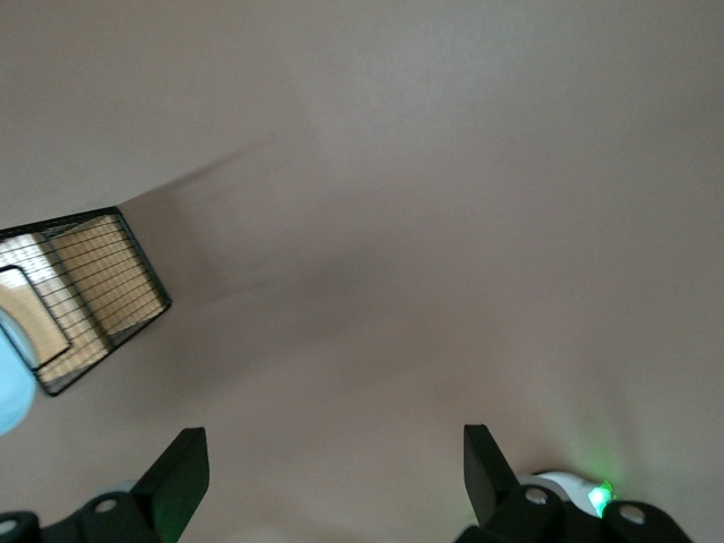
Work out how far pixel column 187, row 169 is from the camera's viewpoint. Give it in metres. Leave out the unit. 0.586
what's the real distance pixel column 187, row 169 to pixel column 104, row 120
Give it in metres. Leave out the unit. 0.122
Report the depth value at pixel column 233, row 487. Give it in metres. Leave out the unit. 0.736
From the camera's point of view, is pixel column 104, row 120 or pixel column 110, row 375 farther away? pixel column 110, row 375
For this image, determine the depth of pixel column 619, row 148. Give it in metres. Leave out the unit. 0.554
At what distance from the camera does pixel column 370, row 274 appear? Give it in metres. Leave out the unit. 0.618
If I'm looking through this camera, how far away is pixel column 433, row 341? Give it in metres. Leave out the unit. 0.644
